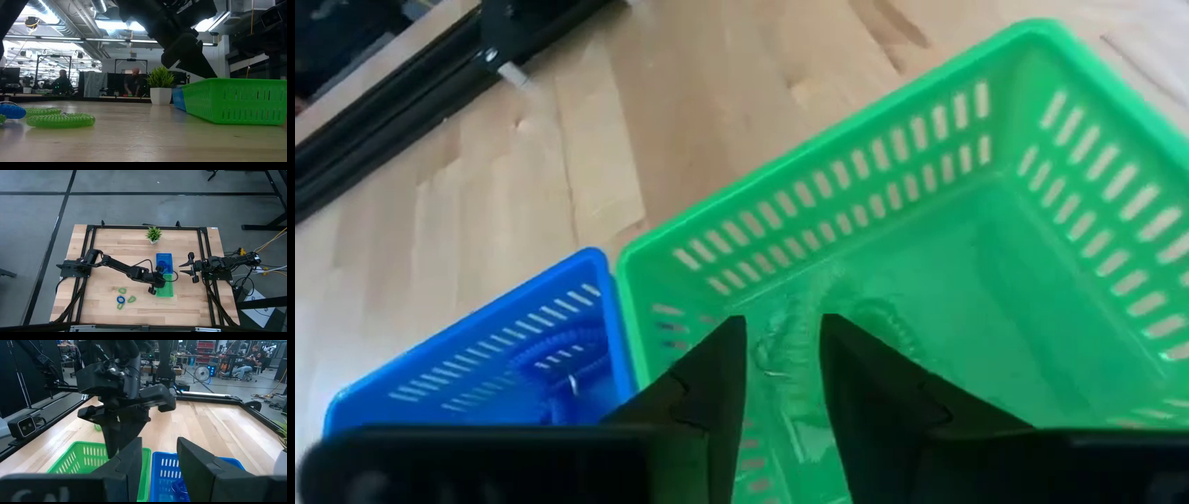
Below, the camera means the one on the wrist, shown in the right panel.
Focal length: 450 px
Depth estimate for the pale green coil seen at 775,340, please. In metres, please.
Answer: 0.178m
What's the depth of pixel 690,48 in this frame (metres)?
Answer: 0.268m
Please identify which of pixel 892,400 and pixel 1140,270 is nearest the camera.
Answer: pixel 892,400
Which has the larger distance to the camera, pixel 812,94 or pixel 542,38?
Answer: pixel 542,38
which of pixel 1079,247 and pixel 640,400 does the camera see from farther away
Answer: pixel 1079,247
